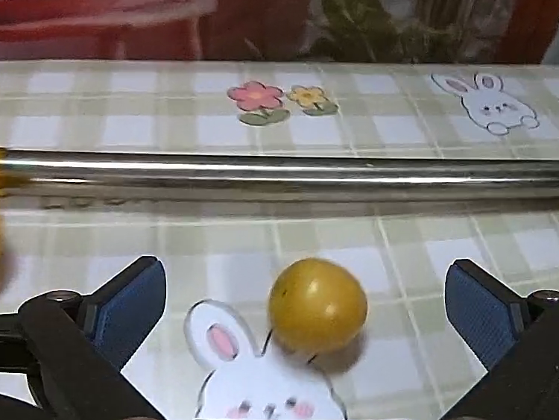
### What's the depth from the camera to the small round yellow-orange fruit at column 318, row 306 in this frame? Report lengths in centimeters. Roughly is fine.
The camera is 23 centimeters from the small round yellow-orange fruit at column 318, row 306.

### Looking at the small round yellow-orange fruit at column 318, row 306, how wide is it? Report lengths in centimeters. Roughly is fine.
Approximately 5 centimeters.

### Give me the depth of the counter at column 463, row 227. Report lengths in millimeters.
The camera is 329 millimeters from the counter at column 463, row 227.

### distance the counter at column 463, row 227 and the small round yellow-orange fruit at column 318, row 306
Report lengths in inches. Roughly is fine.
Somewhere around 5 inches.

